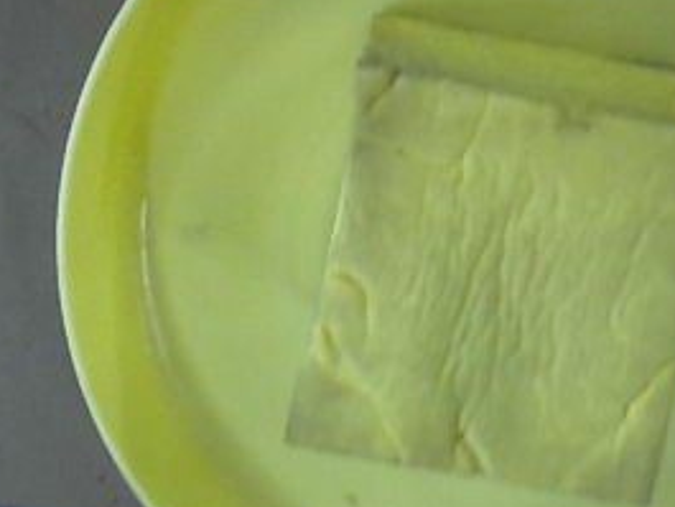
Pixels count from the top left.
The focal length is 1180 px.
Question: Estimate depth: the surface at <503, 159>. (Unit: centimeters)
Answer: Close to 16.9 centimeters.

